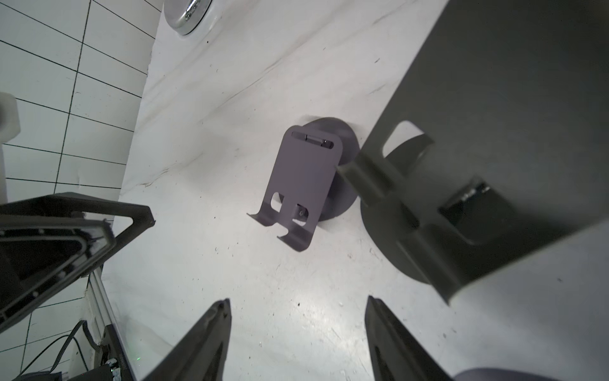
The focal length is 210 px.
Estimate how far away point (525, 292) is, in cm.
10.5
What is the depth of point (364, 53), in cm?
16.9
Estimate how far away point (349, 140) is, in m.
0.169
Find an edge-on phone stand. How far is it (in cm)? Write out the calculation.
Position in the image: (320, 146)
Edges: (285, 242), (340, 120)
Apparent size = √((340 − 285)² + (242 − 120)²) = 134 px
True size ≈ 10.3 cm
Distance = focal length × true size / apparent size = 210 × 10.3 / 134 = 16.1 cm
